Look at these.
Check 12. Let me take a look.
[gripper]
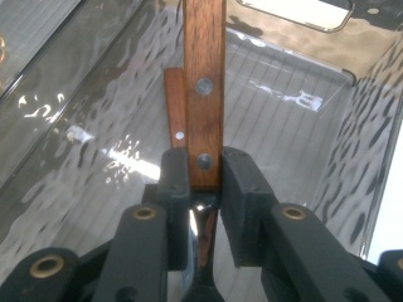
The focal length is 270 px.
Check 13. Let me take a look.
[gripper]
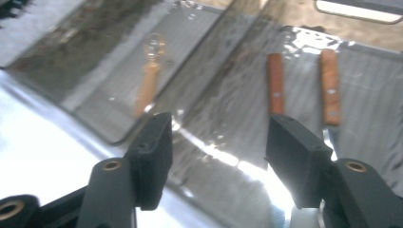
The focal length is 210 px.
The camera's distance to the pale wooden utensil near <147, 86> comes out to 266 mm.
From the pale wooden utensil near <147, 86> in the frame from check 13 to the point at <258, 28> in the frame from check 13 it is 148 mm.
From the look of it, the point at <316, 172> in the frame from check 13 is 69 mm from the camera.
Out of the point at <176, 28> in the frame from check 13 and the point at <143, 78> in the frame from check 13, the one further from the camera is the point at <176, 28> in the frame from check 13.
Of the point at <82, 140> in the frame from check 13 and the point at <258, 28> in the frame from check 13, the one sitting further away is the point at <82, 140> in the frame from check 13.
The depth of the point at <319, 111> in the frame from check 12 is 226 mm.
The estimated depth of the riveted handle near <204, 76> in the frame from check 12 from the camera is 86 mm.
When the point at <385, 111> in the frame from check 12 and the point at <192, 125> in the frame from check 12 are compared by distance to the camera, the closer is the point at <192, 125> in the frame from check 12.
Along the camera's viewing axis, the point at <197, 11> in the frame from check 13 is 335 mm out.
